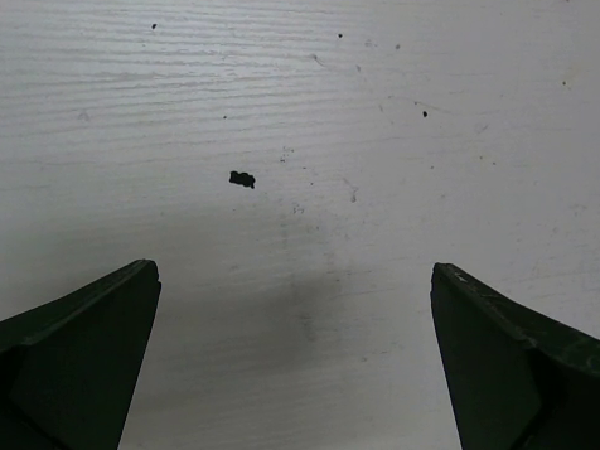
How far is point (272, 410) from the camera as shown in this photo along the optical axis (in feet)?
0.706

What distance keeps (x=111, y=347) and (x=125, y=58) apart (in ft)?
0.367

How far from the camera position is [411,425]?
23.5cm

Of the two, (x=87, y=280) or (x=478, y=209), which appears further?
(x=478, y=209)

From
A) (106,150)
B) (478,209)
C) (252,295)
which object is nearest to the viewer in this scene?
(106,150)

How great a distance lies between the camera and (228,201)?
0.198m

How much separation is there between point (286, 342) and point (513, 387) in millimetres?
133

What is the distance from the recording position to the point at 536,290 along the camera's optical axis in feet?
0.802

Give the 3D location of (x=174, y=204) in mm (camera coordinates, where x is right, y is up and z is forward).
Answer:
(-49, 8, 193)

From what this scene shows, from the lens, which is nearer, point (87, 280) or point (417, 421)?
point (87, 280)

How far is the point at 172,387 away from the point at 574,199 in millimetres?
209

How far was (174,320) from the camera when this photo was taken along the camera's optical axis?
199 mm

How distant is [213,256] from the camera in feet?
0.655

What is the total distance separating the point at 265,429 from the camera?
0.707 ft

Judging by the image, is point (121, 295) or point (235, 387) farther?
point (235, 387)

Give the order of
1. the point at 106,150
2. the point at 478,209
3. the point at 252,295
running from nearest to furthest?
the point at 106,150 < the point at 252,295 < the point at 478,209

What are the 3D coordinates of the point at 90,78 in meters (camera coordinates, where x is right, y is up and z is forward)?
(-0.076, 0.053, 0.179)

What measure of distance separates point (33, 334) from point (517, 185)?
21.3cm

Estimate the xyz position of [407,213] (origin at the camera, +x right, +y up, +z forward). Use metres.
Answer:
(0.048, 0.005, 0.220)

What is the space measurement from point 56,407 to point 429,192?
0.564ft

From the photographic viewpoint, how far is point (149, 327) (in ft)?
0.480

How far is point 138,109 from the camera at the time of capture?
0.185 meters

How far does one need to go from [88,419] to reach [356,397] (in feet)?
0.468
